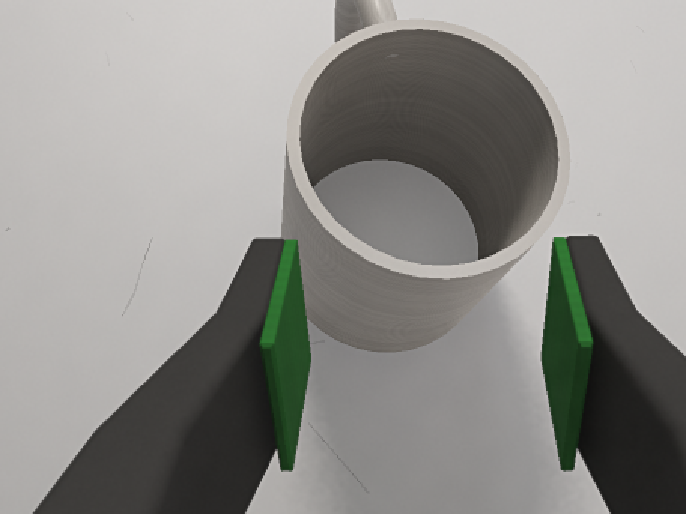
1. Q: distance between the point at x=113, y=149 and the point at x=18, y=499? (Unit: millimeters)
108 mm
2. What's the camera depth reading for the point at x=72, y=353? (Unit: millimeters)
239 mm
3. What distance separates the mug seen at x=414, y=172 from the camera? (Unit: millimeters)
263 mm
